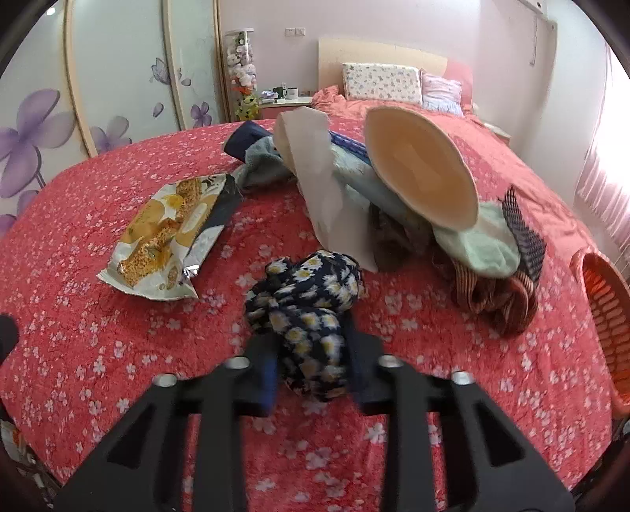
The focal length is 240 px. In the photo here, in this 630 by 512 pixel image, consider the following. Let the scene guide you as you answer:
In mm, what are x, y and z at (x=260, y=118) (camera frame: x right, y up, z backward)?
(-460, 1161, -1772)

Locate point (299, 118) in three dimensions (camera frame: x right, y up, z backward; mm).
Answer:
(-10, 88, -137)

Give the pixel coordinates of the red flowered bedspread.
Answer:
(99,355)

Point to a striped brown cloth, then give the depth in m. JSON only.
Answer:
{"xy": [492, 295], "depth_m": 0.130}

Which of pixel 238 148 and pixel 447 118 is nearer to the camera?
pixel 238 148

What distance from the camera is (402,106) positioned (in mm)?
1538

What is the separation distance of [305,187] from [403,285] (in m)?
0.093

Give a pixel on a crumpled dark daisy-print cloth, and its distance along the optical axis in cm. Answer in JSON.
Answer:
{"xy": [311, 299], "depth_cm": 10.5}

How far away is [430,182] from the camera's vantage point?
0.122 m

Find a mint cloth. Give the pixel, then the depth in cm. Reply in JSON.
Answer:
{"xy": [480, 244], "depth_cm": 13.5}

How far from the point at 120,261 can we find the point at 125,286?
0.022 metres

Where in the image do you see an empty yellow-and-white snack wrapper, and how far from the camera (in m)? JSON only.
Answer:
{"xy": [169, 236], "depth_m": 0.162}

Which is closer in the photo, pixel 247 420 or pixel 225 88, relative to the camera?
pixel 247 420

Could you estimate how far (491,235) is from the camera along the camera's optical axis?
0.477 feet

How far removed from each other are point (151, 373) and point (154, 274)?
6.9 cm

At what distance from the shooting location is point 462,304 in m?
0.143

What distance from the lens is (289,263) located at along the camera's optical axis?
119mm

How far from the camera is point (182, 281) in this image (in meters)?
0.136

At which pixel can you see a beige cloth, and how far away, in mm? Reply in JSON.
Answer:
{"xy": [335, 189], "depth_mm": 147}

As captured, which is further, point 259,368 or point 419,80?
point 419,80

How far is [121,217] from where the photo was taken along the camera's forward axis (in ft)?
0.727

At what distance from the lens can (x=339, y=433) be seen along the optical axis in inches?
3.89

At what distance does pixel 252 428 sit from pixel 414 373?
8.7cm
